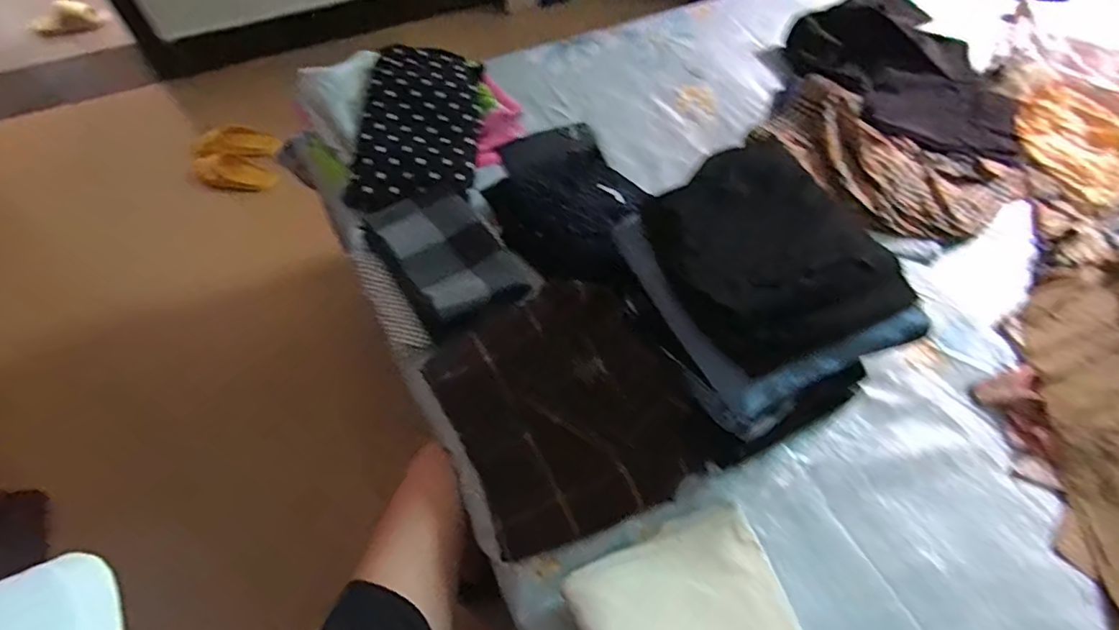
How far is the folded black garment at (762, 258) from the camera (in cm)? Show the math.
Endpoints: (704, 161), (833, 343)
True size ≈ 24.0 cm
Apparent size = √((833 − 704)² + (343 − 161)²) = 223 px
Focal length ≈ 540 px
Distance = focal length × true size / apparent size = 540 × 24.0 / 223 = 58.1 cm
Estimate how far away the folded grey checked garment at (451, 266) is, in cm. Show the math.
Endpoints: (400, 201), (478, 315)
True size ≈ 18.7 cm
Apparent size = √((478 − 400)² + (315 − 201)²) = 138 px
Distance = focal length × true size / apparent size = 540 × 18.7 / 138 = 73.2 cm
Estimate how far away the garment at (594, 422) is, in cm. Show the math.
Endpoints: (497, 542), (731, 436)
True size ≈ 30.9 cm
Apparent size = √((731 − 497)² + (542 − 436)²) = 257 px
Distance = focal length × true size / apparent size = 540 × 30.9 / 257 = 64.9 cm
